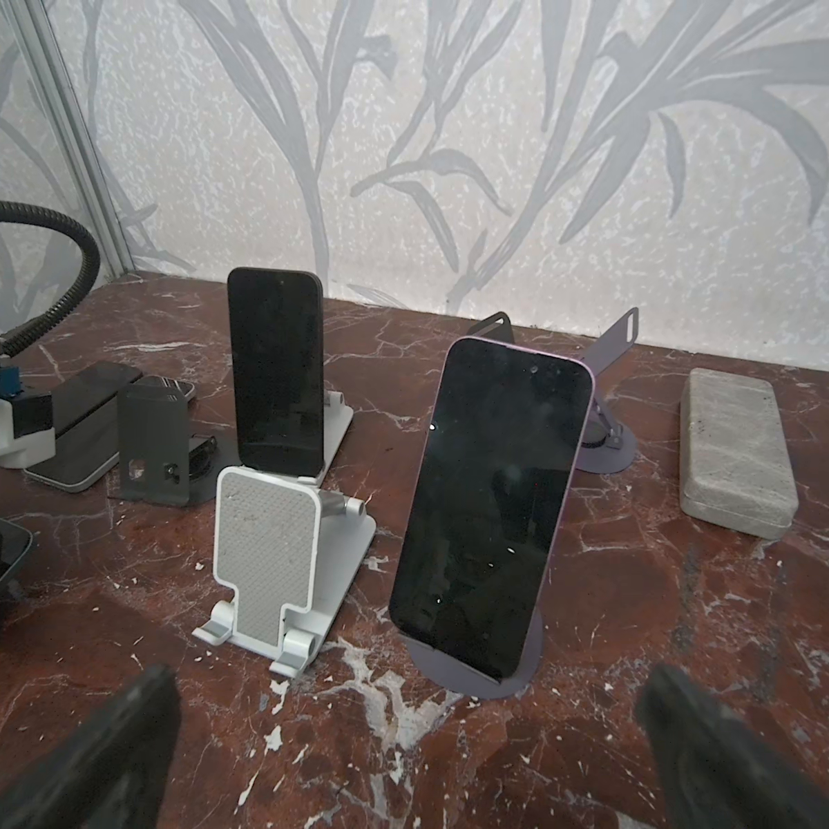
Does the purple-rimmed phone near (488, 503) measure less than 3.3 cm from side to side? no
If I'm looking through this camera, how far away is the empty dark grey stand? roughly 34.7 cm
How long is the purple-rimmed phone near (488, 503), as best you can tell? roughly 18.1 cm
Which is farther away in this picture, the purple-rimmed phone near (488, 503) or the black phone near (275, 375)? the black phone
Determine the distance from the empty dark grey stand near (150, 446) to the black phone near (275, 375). roughly 10.5 cm
